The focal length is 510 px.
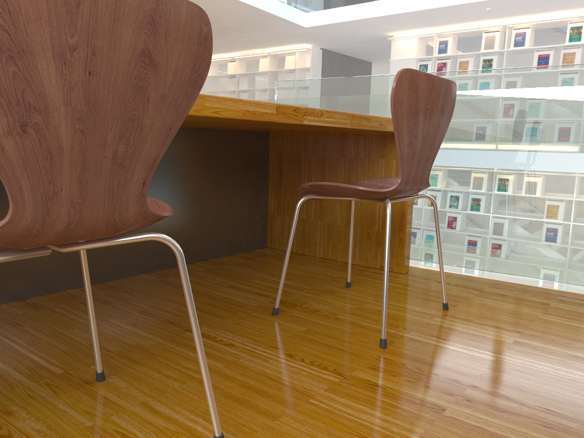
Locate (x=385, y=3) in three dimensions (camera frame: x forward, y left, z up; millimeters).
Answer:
(7100, -1317, 3022)

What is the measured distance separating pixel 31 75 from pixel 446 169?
1720 millimetres

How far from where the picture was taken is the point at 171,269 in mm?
1997

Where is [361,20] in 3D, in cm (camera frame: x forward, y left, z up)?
(746, -102, 292)

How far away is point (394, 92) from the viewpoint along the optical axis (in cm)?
120

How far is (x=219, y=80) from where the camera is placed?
13225 millimetres

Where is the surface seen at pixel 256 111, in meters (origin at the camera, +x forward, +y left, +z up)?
(1.25, 0.09, 0.27)

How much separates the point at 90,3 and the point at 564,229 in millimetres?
1741

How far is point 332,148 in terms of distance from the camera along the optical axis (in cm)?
218

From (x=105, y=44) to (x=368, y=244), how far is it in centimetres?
164

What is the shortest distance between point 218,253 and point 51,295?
2.45 ft

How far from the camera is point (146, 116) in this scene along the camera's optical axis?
67 centimetres

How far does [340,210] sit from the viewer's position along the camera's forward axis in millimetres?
2181

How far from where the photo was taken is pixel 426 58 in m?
8.08

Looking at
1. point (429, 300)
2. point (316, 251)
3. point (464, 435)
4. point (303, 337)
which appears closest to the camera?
point (464, 435)

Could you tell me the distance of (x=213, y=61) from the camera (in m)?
11.0

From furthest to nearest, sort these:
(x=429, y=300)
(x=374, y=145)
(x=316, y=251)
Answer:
1. (x=316, y=251)
2. (x=374, y=145)
3. (x=429, y=300)

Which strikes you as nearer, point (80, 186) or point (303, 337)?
point (80, 186)

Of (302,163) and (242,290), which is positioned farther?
(302,163)

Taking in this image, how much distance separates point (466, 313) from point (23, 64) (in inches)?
54.7

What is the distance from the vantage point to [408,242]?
6.64 ft

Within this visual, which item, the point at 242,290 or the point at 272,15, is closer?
the point at 242,290

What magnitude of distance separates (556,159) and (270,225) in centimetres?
125
